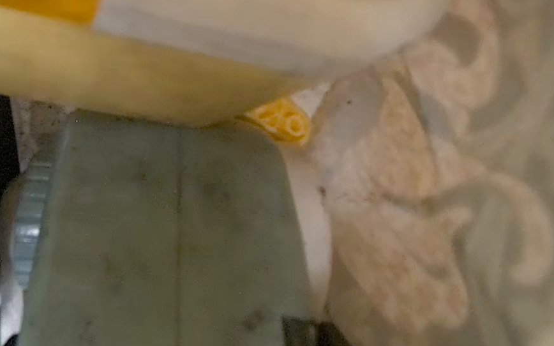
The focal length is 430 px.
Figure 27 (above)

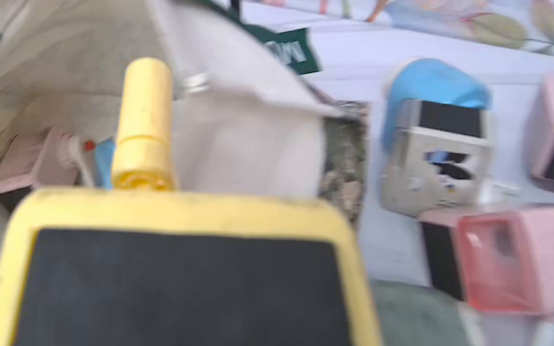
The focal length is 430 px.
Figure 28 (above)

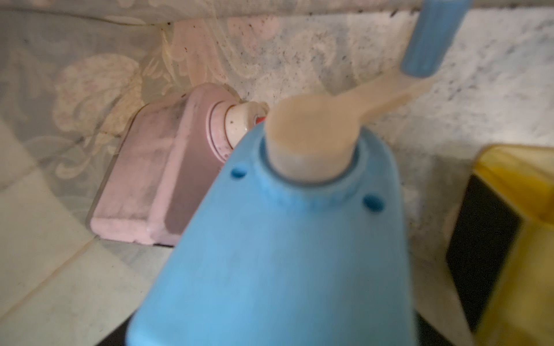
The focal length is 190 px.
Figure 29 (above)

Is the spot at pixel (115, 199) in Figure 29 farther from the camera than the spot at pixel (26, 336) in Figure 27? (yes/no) yes
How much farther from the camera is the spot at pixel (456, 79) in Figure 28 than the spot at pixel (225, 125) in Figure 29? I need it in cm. 29.4 centimetres
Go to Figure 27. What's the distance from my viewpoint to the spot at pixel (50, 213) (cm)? 8.2 centimetres
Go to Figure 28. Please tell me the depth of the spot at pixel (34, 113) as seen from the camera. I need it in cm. 36.0 centimetres
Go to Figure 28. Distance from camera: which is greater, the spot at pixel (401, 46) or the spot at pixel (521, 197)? the spot at pixel (401, 46)
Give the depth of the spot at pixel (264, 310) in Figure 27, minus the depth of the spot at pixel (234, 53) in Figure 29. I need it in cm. -2.2 centimetres
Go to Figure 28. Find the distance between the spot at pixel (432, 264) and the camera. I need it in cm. 35.5 centimetres
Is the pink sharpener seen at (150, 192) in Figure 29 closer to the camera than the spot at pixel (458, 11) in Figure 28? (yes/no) yes
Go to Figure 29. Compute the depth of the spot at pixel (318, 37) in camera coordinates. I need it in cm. 8.6 centimetres
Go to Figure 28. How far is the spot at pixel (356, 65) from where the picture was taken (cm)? 57.5 centimetres
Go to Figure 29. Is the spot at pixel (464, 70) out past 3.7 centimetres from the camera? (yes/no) yes
